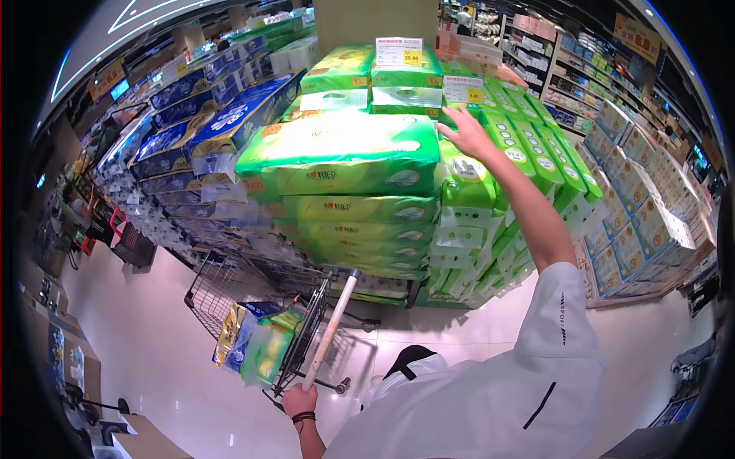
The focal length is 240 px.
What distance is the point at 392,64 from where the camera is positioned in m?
0.59

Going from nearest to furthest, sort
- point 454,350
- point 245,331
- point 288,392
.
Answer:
1. point 288,392
2. point 245,331
3. point 454,350

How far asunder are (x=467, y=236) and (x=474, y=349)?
3.646ft

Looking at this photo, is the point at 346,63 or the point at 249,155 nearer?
the point at 249,155

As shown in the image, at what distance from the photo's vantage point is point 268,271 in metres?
1.50

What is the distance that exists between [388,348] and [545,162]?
139.7 cm

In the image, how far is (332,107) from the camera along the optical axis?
647 mm

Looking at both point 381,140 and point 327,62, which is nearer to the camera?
point 381,140

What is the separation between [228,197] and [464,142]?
0.72m

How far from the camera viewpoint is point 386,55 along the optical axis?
57.4 cm

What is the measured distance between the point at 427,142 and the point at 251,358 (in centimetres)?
76.3

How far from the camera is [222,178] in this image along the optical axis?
60.9cm

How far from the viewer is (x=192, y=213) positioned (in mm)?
870

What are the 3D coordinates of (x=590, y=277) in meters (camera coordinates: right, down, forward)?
(1.813, 0.321, 1.353)

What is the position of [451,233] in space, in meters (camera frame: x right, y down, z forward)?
(0.230, -0.018, 0.692)

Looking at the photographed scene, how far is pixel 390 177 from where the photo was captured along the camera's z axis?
0.54m

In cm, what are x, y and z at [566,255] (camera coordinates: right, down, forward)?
(31.1, 2.6, 29.1)

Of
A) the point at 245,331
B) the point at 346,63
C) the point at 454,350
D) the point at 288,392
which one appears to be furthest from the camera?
the point at 454,350

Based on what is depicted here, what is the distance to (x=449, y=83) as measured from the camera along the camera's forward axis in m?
0.66

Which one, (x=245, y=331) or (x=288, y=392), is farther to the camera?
(x=245, y=331)

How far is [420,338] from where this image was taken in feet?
4.93

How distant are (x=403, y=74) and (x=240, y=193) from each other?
61.2cm

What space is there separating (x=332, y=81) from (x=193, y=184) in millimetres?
614
